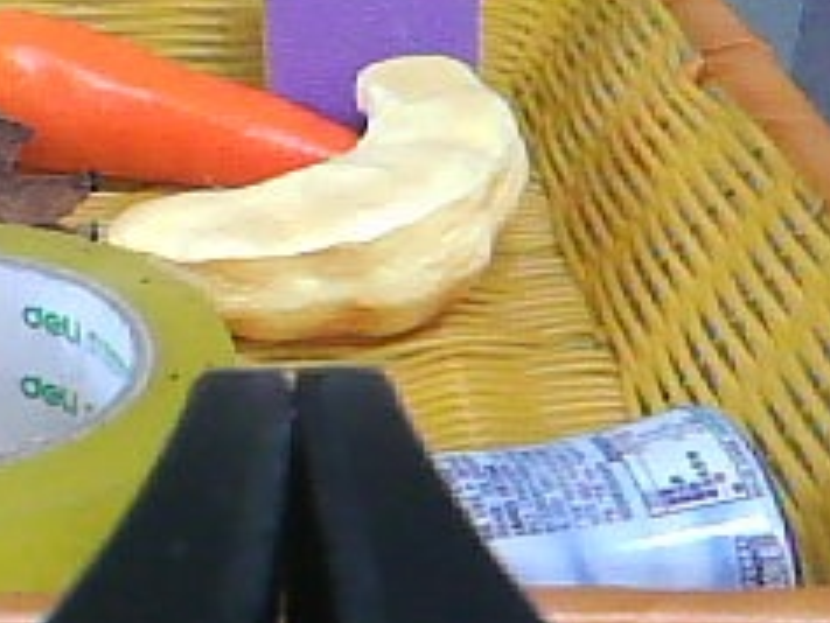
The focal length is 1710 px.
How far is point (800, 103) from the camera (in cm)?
35.6
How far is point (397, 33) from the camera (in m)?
0.45
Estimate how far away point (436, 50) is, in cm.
45.5
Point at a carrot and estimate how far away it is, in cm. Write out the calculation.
Pixel: (103, 99)
Endpoints: (122, 177), (165, 59)
Span in the image = sqrt((165 - 122)**2 + (177 - 59)**2) = 126 px
Real span ~ 3.4 cm
Depth = focal length * real span / span in the image = 1710 * 3.4 / 126 = 46.1 cm
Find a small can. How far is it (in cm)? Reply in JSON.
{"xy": [646, 502], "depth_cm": 24.4}
